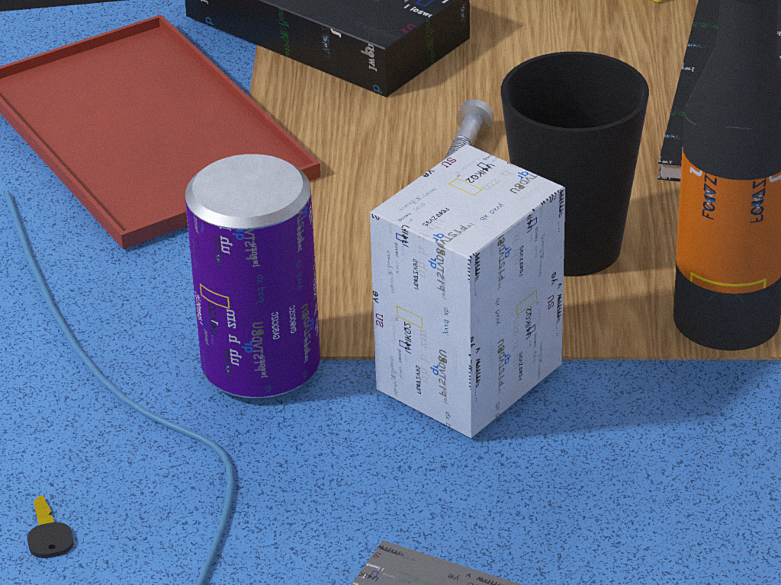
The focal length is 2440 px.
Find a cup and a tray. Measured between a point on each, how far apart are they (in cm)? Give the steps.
Cup: at (580, 152), depth ≈ 134.7 cm
Tray: at (136, 123), depth ≈ 154.6 cm
Gap across the image ≈ 26.7 cm
Depth gap = 154.6 − 134.7 = 19.9 cm
Distance = √(gap across the image² + depth gap²) = √(26.7² + 19.9²) = 33.3 cm
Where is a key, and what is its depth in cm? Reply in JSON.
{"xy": [48, 533], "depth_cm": 124.9}
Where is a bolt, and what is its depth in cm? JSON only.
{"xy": [471, 123], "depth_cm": 151.1}
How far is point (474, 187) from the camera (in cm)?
127.7
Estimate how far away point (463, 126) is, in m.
1.510
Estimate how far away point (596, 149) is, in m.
1.347
